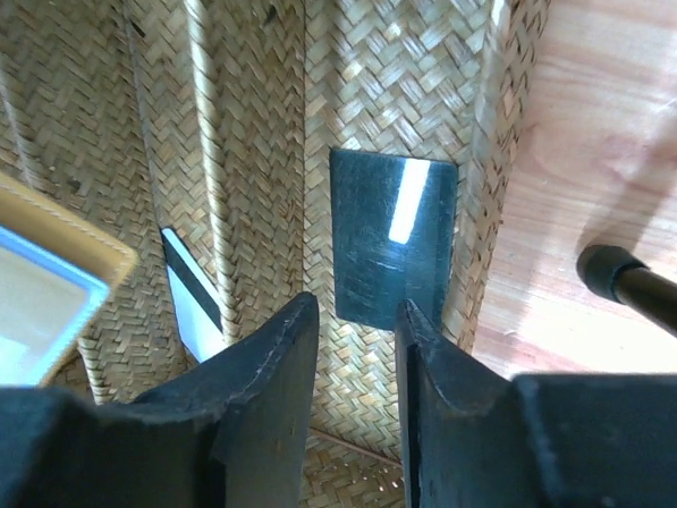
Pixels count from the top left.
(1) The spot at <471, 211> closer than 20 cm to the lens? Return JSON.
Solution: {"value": true}
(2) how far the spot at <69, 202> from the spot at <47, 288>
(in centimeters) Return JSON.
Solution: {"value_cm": 7.1}
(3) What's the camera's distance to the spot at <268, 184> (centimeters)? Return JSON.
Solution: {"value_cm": 18.6}
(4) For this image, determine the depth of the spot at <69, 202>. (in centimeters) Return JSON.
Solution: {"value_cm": 21.0}
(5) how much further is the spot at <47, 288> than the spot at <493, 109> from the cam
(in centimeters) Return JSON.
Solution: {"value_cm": 4.0}
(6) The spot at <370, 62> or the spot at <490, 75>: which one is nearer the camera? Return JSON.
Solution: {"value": "spot at <490, 75>"}
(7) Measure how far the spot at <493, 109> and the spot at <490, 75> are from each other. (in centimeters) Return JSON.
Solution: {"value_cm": 0.8}
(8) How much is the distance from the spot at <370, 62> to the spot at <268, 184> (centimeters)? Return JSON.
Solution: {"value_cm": 5.9}
